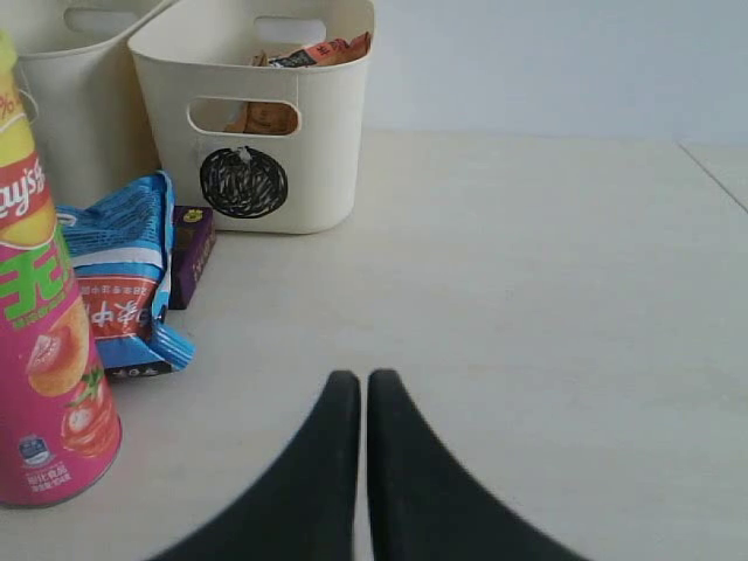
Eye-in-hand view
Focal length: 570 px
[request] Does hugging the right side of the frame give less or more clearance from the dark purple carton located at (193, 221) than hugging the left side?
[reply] more
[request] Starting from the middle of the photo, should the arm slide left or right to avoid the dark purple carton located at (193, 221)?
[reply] right
